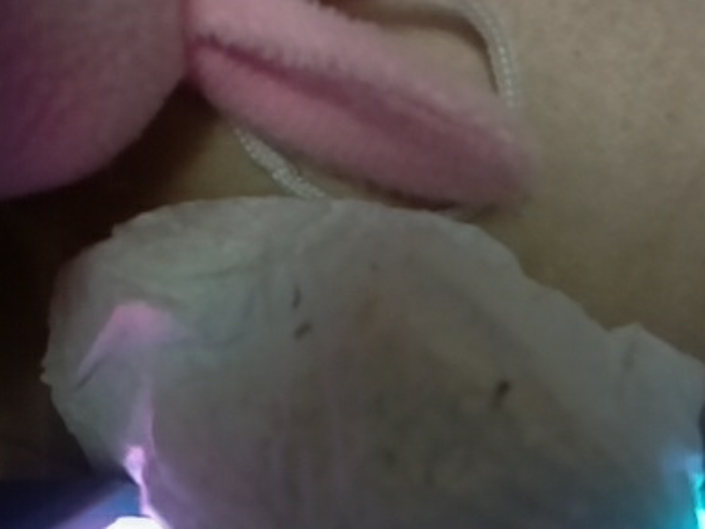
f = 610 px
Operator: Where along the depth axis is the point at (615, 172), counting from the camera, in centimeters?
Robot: 6 centimeters
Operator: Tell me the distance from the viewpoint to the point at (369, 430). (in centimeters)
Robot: 6 centimeters
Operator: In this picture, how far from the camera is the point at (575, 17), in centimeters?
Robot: 5 centimeters
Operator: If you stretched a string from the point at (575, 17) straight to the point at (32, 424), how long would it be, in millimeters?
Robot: 71 millimeters
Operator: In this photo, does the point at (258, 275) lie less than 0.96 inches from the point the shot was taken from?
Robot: no
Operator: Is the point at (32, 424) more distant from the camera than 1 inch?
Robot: yes
